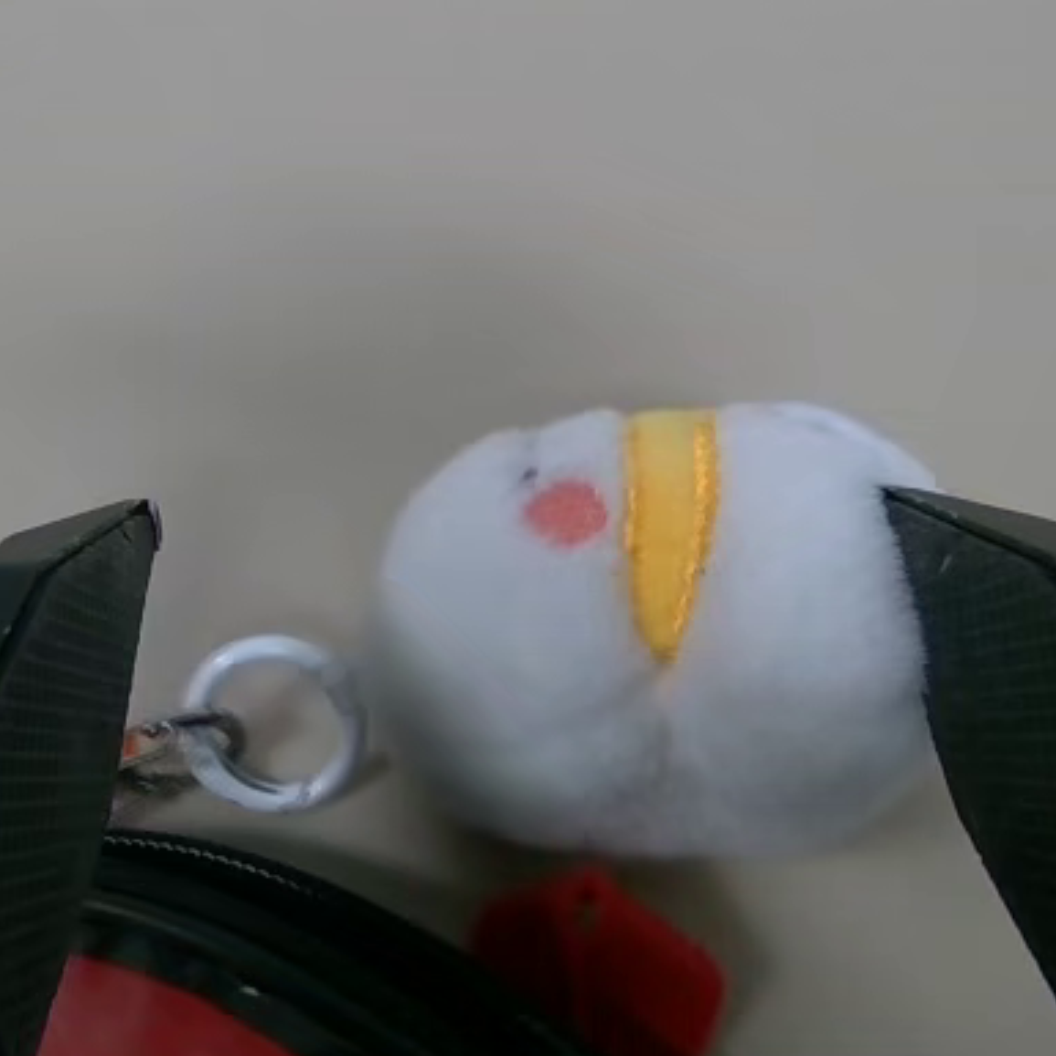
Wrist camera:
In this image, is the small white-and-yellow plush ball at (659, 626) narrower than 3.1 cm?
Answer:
no
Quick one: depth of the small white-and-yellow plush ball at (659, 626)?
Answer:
About 9.4 cm from the camera.
